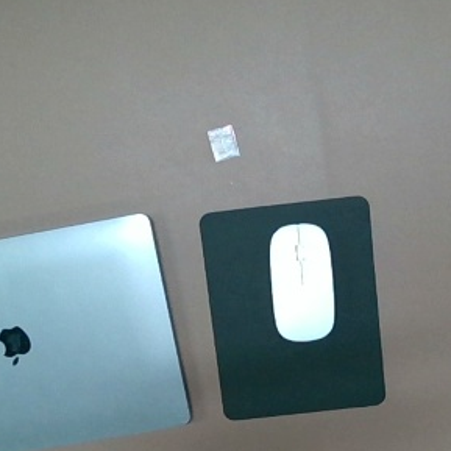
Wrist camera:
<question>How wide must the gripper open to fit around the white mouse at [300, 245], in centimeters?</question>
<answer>I'd estimate 5.7 centimeters.</answer>
